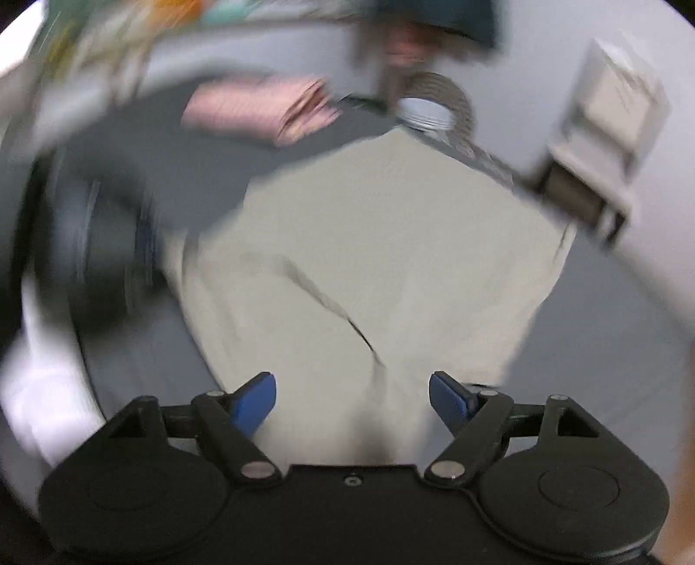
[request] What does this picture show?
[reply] A black gripper with blue-tipped fingers is over a pale cloth spread on a dark grey surface, with a folded pink cloth and other blurry items behind it.
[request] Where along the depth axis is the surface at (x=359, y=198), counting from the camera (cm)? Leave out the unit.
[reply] 44.0
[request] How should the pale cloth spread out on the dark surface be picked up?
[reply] Pinch it gently by an edge or corner and lift slowly so it doesn't bunch up.
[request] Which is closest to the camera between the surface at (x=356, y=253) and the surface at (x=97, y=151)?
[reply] surface at (x=356, y=253)
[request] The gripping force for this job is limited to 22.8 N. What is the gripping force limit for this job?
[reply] 22.8 N
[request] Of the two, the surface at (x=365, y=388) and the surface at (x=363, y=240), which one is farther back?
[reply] surface at (x=363, y=240)
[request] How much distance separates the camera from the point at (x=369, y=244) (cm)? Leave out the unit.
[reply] 39.3
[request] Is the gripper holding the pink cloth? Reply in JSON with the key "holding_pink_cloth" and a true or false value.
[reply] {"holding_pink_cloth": false}
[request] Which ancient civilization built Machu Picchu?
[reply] The Inca
